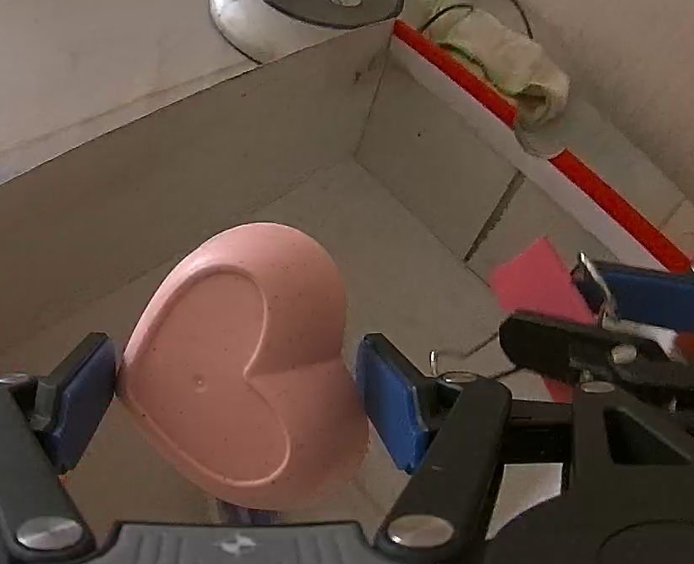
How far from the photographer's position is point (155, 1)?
0.453m

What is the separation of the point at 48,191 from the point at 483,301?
244 millimetres

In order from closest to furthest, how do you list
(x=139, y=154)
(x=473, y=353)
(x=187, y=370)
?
(x=187, y=370) → (x=139, y=154) → (x=473, y=353)

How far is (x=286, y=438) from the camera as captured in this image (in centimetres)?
13.7

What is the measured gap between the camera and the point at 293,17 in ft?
1.400

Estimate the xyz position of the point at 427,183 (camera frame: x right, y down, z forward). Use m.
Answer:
(0.047, -0.056, 0.364)

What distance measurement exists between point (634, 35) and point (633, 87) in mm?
50

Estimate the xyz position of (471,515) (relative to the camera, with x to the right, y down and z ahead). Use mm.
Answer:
(15, 27, 69)

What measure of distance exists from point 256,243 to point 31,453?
7.9 centimetres

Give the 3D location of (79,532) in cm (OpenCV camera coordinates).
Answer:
(-2.7, 2.8, 6.1)

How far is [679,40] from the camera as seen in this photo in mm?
473

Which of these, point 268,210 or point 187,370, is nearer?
point 187,370

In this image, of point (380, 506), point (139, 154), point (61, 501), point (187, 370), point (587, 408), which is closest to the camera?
point (61, 501)

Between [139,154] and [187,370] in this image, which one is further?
[139,154]

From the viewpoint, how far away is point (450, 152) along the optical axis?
1.109 ft

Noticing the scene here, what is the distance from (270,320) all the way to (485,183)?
0.222 m

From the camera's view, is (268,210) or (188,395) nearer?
(188,395)

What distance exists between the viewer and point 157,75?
40.6cm

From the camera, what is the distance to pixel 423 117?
0.338 meters

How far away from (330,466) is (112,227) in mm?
176

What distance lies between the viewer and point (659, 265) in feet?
0.904

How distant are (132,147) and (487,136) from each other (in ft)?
0.576

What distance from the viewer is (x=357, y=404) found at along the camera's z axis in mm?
145
